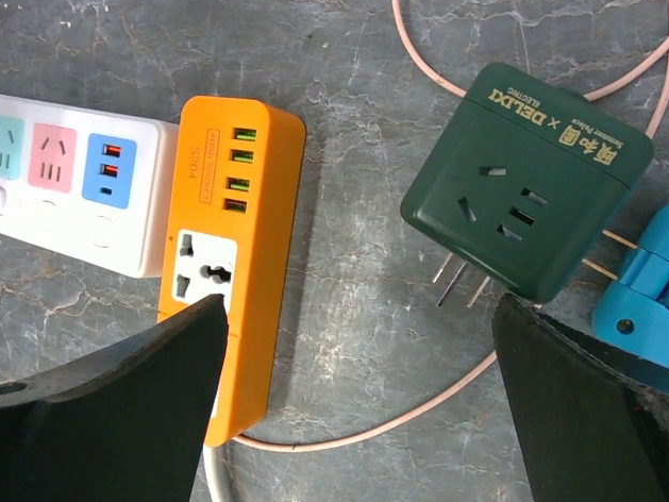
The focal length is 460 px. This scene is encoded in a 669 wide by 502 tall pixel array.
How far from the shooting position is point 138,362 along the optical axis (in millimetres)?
93

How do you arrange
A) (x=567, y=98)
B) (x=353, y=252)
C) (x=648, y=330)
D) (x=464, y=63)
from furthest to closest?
(x=353, y=252)
(x=464, y=63)
(x=648, y=330)
(x=567, y=98)

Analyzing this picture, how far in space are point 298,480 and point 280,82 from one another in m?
0.199

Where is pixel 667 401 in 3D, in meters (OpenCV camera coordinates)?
(0.048, 0.022, 0.063)

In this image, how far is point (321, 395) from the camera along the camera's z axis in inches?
8.88

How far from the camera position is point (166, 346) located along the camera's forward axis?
105 millimetres

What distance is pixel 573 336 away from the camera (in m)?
0.102

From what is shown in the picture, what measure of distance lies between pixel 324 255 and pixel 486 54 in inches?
4.48

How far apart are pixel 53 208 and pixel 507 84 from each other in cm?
23.7

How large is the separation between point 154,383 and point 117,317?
20.2 cm

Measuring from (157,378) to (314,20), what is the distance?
0.604 ft

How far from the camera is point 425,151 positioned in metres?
0.200

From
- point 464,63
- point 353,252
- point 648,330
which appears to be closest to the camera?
point 648,330

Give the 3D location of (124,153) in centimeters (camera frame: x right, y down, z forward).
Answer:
(-10.2, -4.8, 23.2)

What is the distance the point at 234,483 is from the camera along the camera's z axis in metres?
0.250

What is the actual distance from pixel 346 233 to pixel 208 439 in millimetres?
114

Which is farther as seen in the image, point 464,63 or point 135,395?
point 464,63

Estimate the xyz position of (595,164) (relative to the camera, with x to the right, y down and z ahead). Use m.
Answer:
(0.073, -0.024, 0.123)

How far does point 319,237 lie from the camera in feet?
0.731

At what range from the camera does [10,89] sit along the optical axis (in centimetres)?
31.3

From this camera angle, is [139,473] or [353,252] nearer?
[139,473]

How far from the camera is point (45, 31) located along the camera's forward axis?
0.298 meters
